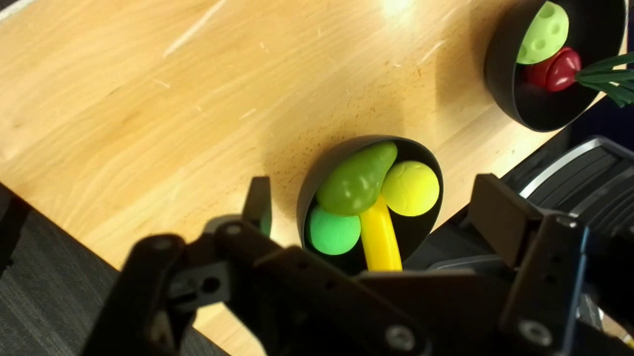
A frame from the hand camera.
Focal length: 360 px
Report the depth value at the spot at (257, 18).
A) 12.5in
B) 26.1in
A

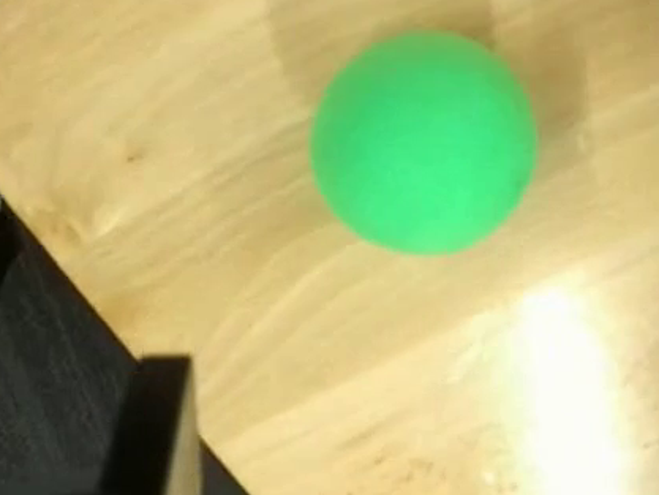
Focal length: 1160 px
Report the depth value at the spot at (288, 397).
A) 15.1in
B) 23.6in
A

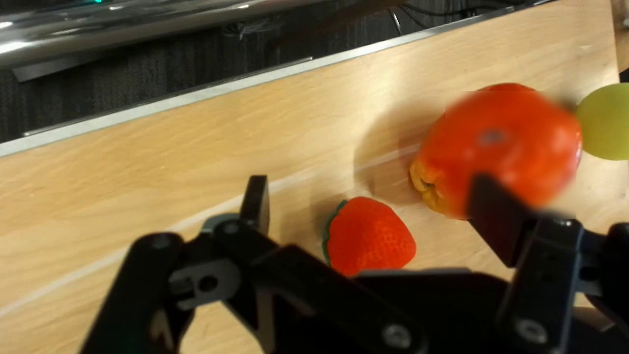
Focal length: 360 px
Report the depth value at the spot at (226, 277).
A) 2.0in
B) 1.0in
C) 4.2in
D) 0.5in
C

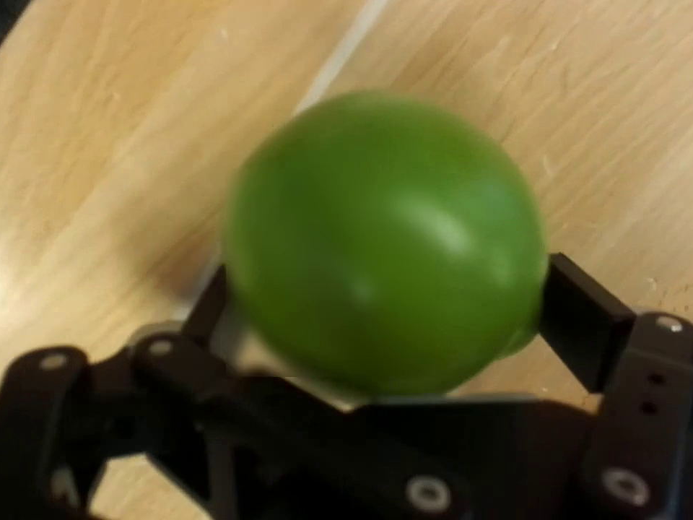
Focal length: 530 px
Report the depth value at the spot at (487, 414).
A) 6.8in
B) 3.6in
B

